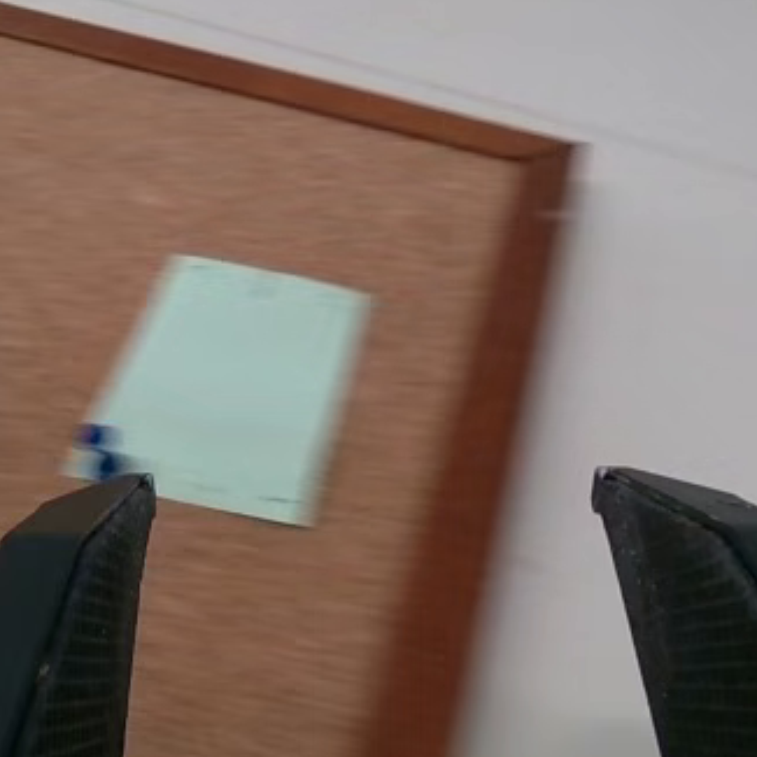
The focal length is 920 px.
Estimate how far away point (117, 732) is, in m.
0.085
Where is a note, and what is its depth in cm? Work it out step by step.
Location: (236, 387)
Endpoints: (122, 360), (339, 414)
Size in pixels = √((339 − 122)² + (414 − 360)²) = 224 px
True size ≈ 5.2 cm
Distance = focal length × true size ÷ size in pixels = 920 × 5.2 ÷ 224 = 21.4 cm
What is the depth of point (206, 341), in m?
0.220
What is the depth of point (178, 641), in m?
0.168
